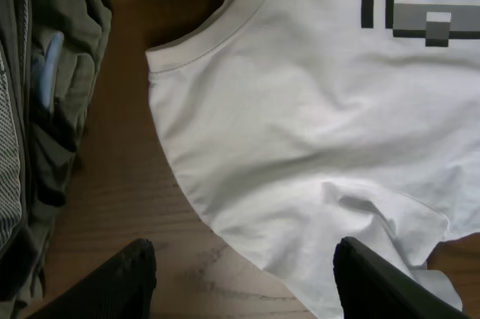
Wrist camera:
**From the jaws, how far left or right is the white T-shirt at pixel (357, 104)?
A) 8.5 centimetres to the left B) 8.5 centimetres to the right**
B

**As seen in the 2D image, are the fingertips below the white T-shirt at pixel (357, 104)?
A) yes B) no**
A

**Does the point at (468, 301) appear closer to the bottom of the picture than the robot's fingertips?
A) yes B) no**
A

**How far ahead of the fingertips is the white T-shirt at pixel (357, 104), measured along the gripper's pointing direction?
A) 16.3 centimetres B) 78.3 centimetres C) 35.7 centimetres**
A

